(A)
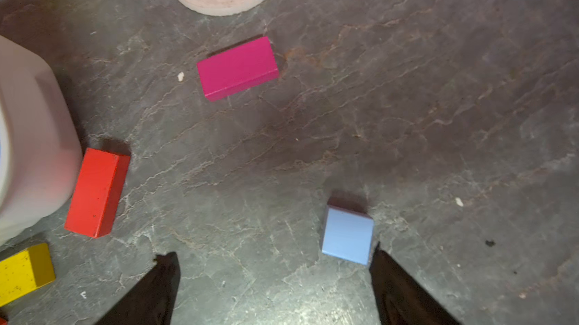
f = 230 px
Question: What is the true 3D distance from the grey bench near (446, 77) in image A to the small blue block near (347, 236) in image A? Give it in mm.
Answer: ~133 millimeters

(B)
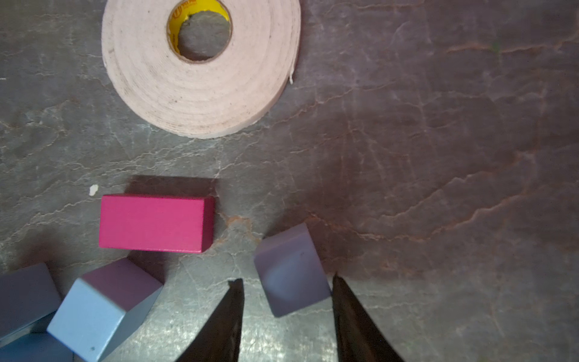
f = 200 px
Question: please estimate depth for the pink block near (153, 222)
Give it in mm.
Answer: ~114 millimeters

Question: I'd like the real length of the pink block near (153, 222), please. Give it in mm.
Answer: ~63 millimeters

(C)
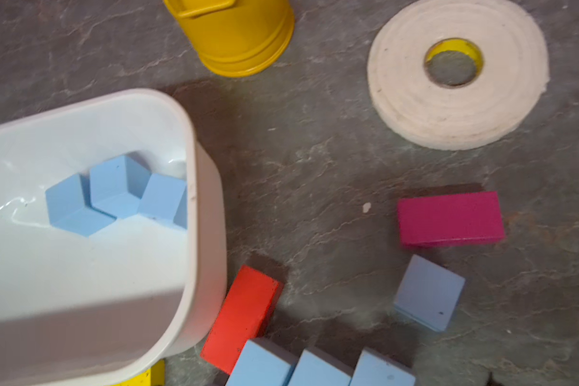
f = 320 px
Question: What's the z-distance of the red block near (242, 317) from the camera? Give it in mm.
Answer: ~206 millimeters

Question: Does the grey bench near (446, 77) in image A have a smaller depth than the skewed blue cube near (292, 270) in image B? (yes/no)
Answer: no

